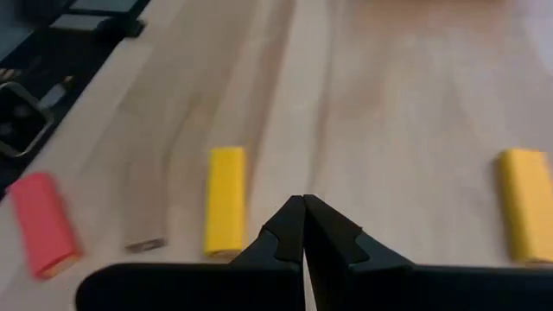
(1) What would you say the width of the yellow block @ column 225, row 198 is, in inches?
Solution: My estimate is 0.9 inches.
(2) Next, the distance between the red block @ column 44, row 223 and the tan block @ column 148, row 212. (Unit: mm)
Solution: Approximately 65 millimetres.
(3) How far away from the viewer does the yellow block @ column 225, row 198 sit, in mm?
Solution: 181 millimetres or so.
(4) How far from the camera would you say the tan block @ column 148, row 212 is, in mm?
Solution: About 187 millimetres from the camera.
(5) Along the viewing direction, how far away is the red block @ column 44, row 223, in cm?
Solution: Roughly 17.9 centimetres.
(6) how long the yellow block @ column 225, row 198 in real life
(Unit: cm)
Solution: I make the yellow block @ column 225, row 198 about 7.4 centimetres.
